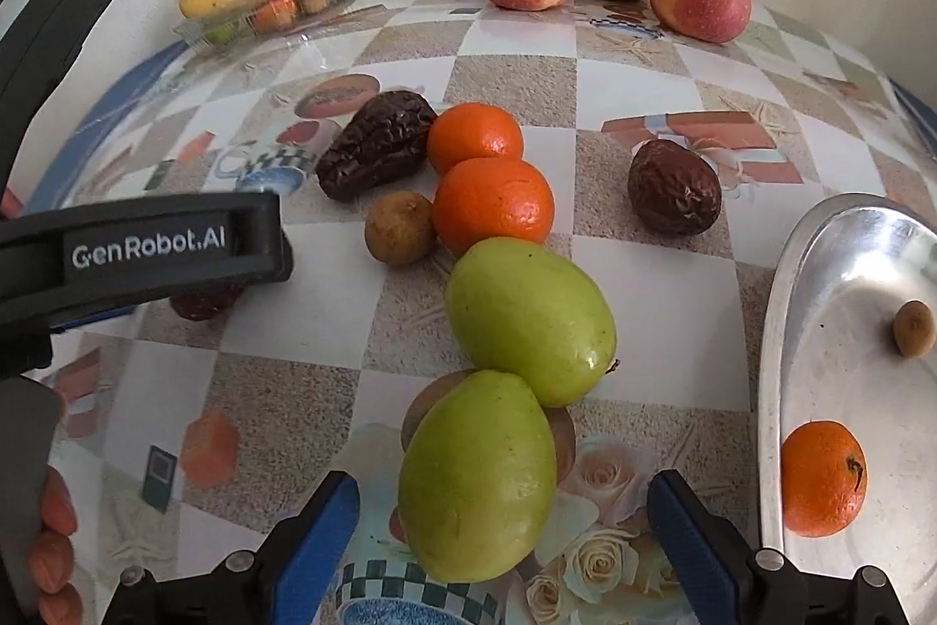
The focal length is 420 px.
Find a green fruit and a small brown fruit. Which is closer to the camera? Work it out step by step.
Green fruit: pixel (477, 468), depth: about 8.7 cm
Small brown fruit: pixel (399, 231), depth: about 13.0 cm
Depths: 8.7 < 13.0
Answer: green fruit
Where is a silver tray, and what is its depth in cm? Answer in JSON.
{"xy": [848, 368], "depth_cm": 12.8}
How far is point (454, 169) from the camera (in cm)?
12.2
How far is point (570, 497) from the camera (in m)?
0.120
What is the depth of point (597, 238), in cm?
15.0
